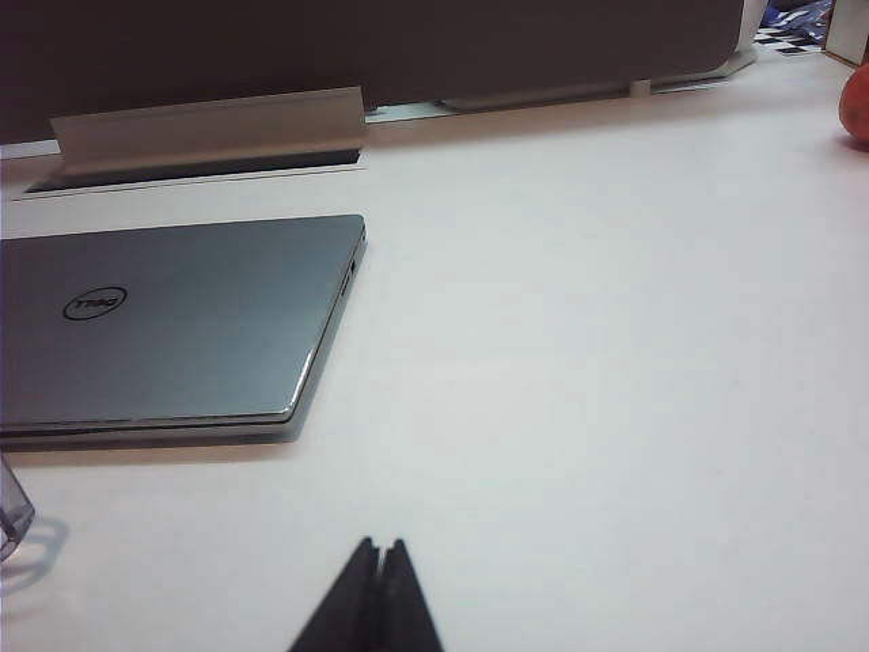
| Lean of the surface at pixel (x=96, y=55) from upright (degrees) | 4 |
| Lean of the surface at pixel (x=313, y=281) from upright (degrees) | 90 |
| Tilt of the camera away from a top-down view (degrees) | 56 |
